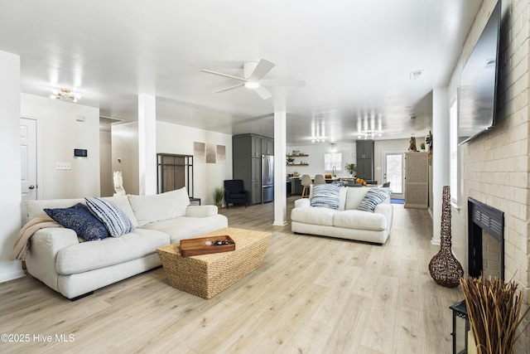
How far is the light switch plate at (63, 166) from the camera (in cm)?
471.5
